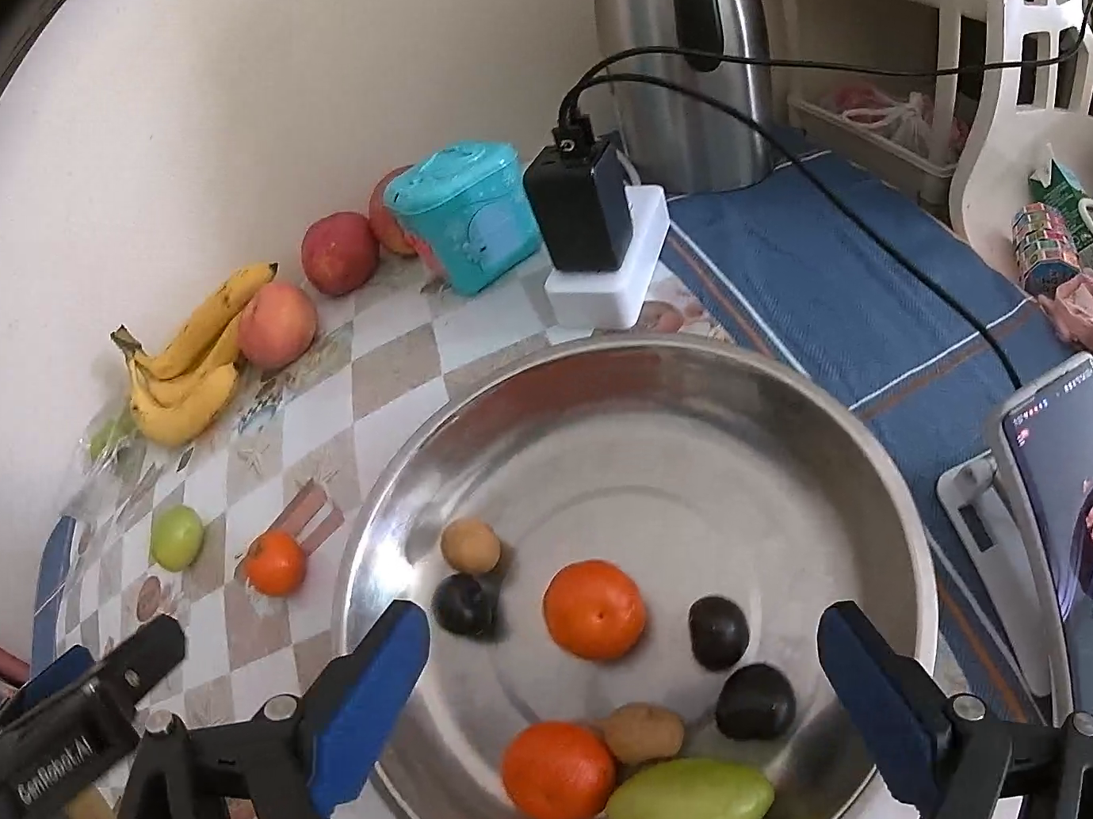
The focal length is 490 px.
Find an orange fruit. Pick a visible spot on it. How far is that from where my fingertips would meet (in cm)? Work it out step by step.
Where the fingertips would meet: pixel (623, 603), depth ≈ 12.9 cm
Orange fruit: pixel (593, 605), depth ≈ 16.2 cm
Ahead = object depth - fingertip depth = 16.2 - 12.9 = 3.3 cm
Right of the fingertips ≈ -1.0 cm
Down from the fingertips ≈ 1.0 cm
Total distance = √(ahead² + right² + down²) = √(3.3² + (-1.0)² + 1.0²) = 3.6 cm
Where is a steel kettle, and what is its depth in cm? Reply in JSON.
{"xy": [685, 141], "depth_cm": 29.4}
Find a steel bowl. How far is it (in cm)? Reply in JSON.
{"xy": [685, 462], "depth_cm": 21.4}
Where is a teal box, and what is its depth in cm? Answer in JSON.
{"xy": [465, 201], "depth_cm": 25.1}
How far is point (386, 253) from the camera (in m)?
0.381
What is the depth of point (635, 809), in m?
0.124
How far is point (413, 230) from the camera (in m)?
0.266
